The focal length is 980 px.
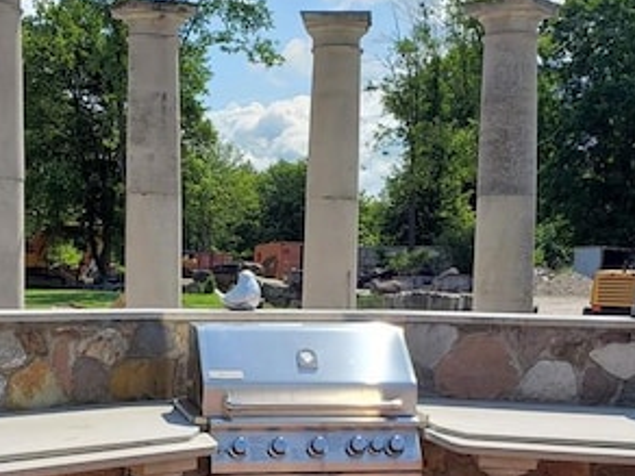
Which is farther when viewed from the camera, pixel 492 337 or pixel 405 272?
pixel 405 272

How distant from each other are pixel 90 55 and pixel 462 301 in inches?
636

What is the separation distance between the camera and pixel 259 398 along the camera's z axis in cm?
395

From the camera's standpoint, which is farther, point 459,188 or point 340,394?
point 459,188

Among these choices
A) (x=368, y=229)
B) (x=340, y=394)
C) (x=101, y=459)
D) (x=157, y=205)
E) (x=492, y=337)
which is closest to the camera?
(x=101, y=459)

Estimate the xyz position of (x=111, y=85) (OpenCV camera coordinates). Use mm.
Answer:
(-6265, -4608, 29839)

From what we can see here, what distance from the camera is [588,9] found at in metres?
40.2

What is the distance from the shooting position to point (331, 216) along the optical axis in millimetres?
7446

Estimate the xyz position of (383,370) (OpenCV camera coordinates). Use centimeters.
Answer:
(28, 57, 416)

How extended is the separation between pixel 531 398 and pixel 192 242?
38879 millimetres

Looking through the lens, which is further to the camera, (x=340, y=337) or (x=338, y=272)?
(x=338, y=272)

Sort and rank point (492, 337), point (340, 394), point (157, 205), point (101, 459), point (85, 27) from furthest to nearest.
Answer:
point (85, 27)
point (157, 205)
point (492, 337)
point (340, 394)
point (101, 459)

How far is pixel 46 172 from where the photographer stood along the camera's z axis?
2987 centimetres

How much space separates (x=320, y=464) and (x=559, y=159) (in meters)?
36.6

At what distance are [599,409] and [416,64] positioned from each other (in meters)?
32.1

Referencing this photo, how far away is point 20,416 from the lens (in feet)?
13.1

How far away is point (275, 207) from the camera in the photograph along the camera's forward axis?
49.6 metres

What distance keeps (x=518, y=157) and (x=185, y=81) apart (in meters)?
23.7

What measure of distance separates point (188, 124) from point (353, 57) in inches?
949

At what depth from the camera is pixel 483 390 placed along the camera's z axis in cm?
487

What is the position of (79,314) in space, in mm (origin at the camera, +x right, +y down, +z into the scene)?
(-1066, 340, 4305)

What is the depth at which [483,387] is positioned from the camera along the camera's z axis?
4.87 m

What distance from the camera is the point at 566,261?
37298 millimetres
